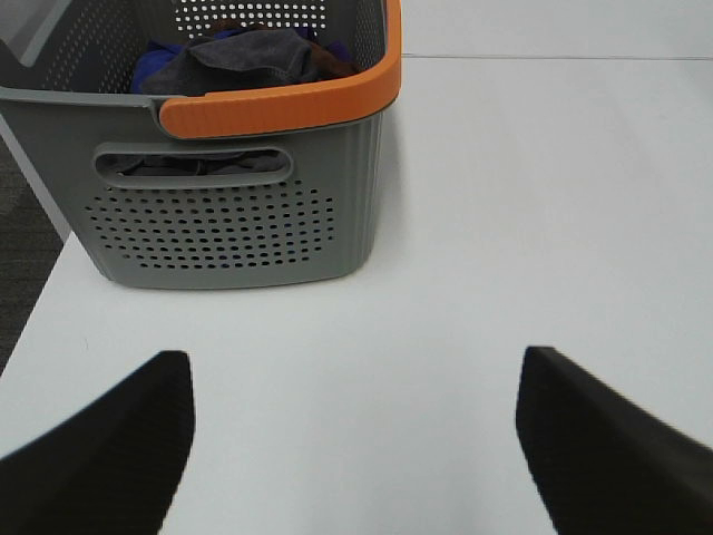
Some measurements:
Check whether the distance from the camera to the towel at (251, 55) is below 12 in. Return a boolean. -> False
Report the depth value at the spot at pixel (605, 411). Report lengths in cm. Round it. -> Close to 9 cm.
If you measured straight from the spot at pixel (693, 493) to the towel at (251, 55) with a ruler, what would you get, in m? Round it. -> Roughly 0.52 m in a straight line.
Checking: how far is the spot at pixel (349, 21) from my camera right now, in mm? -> Roughly 618 mm from the viewpoint.
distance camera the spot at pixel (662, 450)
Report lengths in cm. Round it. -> It's about 8 cm away.
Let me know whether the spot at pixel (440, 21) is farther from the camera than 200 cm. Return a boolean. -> False
